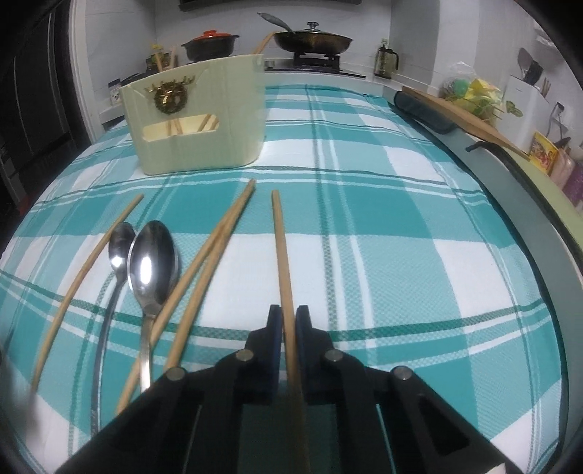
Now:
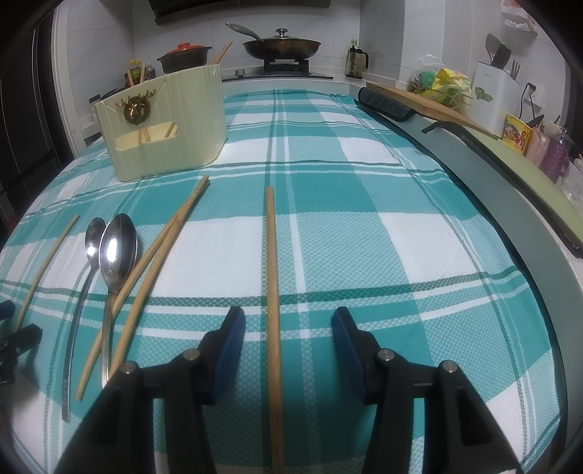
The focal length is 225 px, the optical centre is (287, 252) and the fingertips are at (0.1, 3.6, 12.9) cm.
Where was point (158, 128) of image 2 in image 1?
[193, 120]
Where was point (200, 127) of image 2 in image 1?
[243, 122]
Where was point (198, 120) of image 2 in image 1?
[242, 115]
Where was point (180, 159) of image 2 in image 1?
[219, 156]
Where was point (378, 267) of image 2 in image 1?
[436, 300]
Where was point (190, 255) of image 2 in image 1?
[242, 277]
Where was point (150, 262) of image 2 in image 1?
[193, 282]
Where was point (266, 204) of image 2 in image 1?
[324, 221]
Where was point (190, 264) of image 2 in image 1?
[243, 289]
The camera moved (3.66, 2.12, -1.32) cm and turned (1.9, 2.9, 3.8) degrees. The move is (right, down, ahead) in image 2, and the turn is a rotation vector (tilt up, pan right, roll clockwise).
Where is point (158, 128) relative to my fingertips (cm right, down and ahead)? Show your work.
Match in image 1: (193, 120)
Lens distortion: too large to triangulate
Depth by eye ~ 19.7 cm
Right of the camera ~ -14.8 cm
Down from the camera ~ -14.1 cm
Offset = (right, down, depth) - fingertips = (-14.8, -14.1, 19.7) - (0.1, 3.6, 12.9) = (-14.9, -17.7, 6.8) cm
Between the fingers? no
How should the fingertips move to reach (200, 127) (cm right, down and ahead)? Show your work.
Match in image 1: (243, 122)
Lens distortion: too large to triangulate
Depth by eye ~ 21.2 cm
Right of the camera ~ -10.0 cm
Down from the camera ~ -14.2 cm
Offset = (right, down, depth) - fingertips = (-10.0, -14.2, 21.2) - (0.1, 3.6, 12.9) = (-10.1, -17.8, 8.3) cm
Between the fingers? no
